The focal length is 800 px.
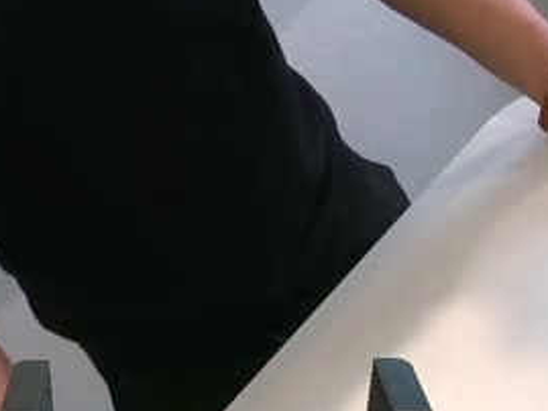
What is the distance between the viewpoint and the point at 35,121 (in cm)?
55.9

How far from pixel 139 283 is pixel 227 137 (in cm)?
14.4

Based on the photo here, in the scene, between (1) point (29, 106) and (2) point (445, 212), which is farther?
(2) point (445, 212)

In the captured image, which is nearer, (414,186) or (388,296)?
(388,296)

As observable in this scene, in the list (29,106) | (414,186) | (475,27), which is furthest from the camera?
(414,186)

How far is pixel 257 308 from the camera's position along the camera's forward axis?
735 millimetres

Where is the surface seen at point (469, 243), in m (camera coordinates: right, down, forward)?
(0.156, 0.030, 0.676)

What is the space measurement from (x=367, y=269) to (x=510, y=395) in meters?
0.260

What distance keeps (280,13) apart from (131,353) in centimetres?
93.3

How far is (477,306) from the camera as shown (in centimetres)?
59.8

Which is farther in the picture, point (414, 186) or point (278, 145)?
point (414, 186)

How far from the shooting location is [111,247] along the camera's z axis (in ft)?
2.099

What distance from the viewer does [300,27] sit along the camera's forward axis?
153.2cm

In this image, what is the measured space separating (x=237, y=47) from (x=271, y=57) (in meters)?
0.056

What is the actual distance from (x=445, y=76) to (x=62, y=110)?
4.025ft

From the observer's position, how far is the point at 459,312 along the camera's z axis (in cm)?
60.6

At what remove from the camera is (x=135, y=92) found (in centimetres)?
59.4

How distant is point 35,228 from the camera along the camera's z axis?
610 millimetres

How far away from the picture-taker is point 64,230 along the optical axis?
618 mm

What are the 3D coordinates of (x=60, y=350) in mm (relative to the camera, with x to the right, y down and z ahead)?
(-361, 247, 1321)

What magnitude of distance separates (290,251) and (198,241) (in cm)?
10.1

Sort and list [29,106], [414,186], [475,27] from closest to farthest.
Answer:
[29,106] < [475,27] < [414,186]

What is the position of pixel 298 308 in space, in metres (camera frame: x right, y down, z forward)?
(0.021, 0.097, 0.771)
